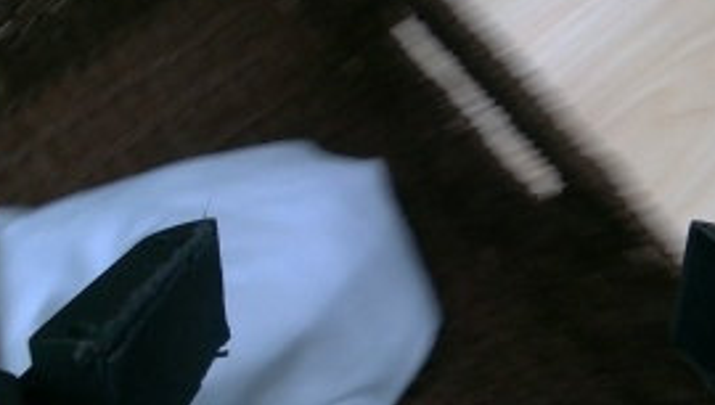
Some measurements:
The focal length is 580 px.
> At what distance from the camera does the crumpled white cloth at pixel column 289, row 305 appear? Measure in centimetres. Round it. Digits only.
19
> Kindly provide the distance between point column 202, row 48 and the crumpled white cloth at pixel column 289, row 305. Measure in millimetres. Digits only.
148
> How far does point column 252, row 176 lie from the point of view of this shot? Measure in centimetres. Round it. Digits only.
22
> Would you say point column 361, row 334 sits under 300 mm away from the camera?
Yes.
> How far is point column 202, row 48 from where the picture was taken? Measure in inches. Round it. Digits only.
11
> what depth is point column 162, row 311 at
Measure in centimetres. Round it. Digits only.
8
